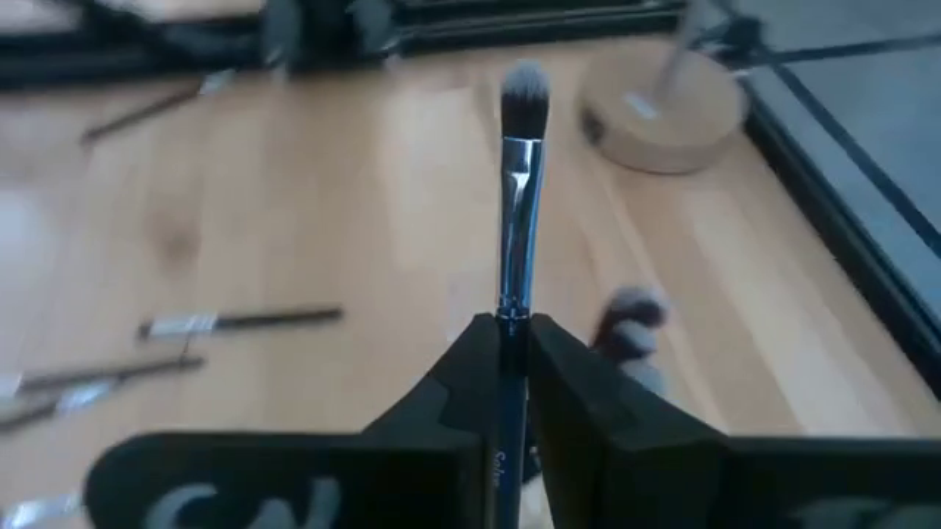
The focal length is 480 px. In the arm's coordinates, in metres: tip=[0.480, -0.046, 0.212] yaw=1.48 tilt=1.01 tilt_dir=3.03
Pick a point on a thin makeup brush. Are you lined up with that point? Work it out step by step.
Thin makeup brush: at (518, 191)
Going straight down, the gripper lands at: (476, 517)
Error right in the image ≈ 0.000 m
Error up in the image ≈ 0.025 m
Image right, in the arm's axes = (cos(yaw), sin(yaw)) = (cos(1.48), sin(1.48)) = (0.091, 0.996)
Image up, in the arm's axes = (-sin(yaw), cos(yaw)) = (-0.996, 0.091)
Move = error right · image right + error up · image up = 0.000 · (0.091, 0.996) + 0.025 · (-0.996, 0.091) = (-0.025, 0.002) m
Target = tip + move = (0.480, -0.046) + (-0.025, 0.002) = (0.455, -0.044) m
Length of the move = √((-0.025)² + 0.002²) = 0.025 m
Lined up (within 0.02 m)? 0.025 ≥ 0.02, so no
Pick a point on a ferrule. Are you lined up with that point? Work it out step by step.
Ferrule: at (509, 312)
Going straight down, the gripper lands at: (476, 517)
Error right in the image ≈ -0.002 m
Error up in the image ≈ 0.004 m
Image right, in the arm's axes = (cos(yaw), sin(yaw)) = (cos(1.48), sin(1.48)) = (0.091, 0.996)
Image up, in the arm's axes = (-sin(yaw), cos(yaw)) = (-0.996, 0.091)
Move = error right · image right + error up · image up = -0.002 · (0.091, 0.996) + 0.004 · (-0.996, 0.091) = (-0.004, -0.002) m
Target = tip + move = (0.480, -0.046) + (-0.004, -0.002) = (0.476, -0.048) m
Length of the move = √((-0.004)² + (-0.002)²) = 0.004 m
Lined up (within 0.02 m)? 0.004 < 0.02, so yes
